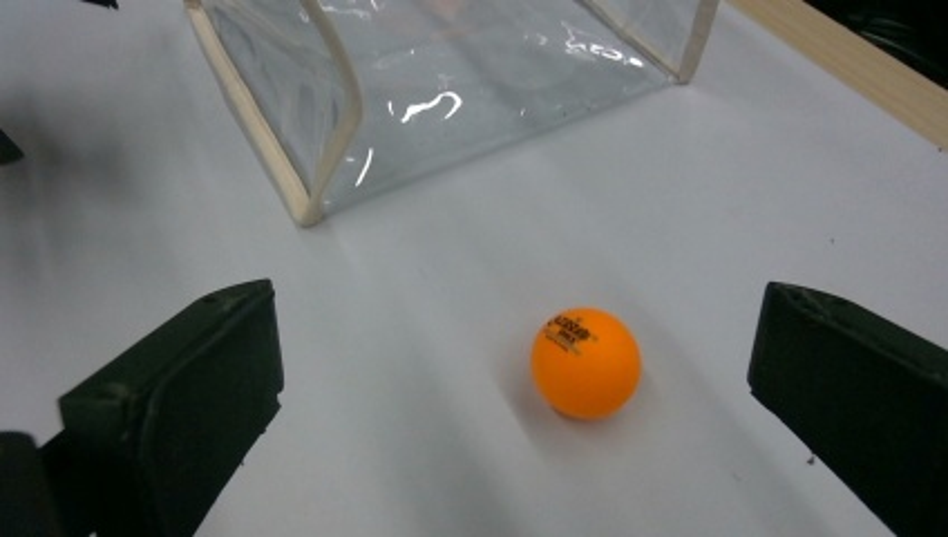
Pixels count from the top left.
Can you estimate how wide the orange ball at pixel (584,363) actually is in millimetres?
38 millimeters

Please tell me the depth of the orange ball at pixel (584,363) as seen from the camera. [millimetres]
161 millimeters

